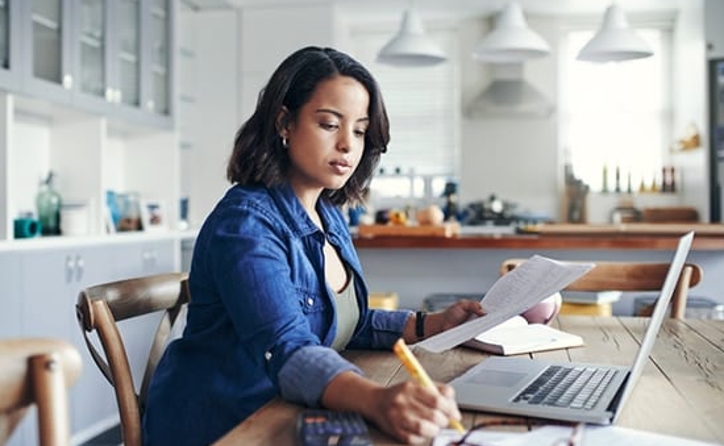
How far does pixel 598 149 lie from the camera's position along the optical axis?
6.72m

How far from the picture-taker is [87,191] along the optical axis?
359 centimetres

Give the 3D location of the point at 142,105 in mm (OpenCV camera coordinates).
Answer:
(-1131, -604, 3955)

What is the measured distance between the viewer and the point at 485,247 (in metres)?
3.31

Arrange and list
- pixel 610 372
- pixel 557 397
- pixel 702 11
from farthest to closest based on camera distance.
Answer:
pixel 702 11, pixel 610 372, pixel 557 397

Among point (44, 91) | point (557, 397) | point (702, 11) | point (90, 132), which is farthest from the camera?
point (702, 11)

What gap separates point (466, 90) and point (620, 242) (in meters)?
3.54

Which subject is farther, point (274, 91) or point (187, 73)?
point (187, 73)

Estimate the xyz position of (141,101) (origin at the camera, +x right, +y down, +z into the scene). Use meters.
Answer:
(-1.13, -0.62, 3.94)

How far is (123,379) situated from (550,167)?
5.61m

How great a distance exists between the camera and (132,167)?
436 cm

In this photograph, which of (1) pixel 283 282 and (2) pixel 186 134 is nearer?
(1) pixel 283 282

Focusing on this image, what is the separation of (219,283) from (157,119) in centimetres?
323

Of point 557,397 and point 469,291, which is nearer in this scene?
point 557,397

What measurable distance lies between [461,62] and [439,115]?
19.2 inches

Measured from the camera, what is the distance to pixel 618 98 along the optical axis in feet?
22.0

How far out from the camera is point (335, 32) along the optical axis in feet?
19.5

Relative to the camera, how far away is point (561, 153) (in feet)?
21.9

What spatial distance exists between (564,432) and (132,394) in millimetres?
743

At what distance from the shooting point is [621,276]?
205 cm

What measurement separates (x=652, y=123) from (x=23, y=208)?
5.20m

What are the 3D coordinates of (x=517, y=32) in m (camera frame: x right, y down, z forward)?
(0.87, -1.06, 4.29)

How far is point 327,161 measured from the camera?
4.28 ft
